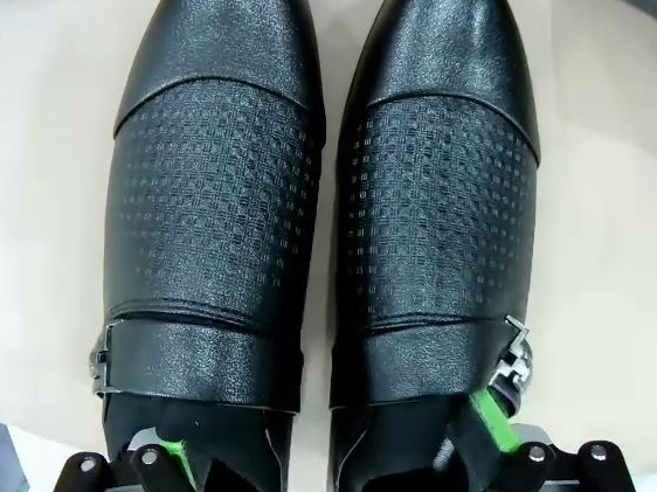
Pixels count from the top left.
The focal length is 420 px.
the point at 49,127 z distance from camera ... 6.7 in.
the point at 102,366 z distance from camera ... 4.9 in.
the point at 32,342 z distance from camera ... 8.1 in.
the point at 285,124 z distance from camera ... 5.3 in.
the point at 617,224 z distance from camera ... 7.7 in.
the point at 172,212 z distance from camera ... 5.0 in.
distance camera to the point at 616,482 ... 2.8 in.
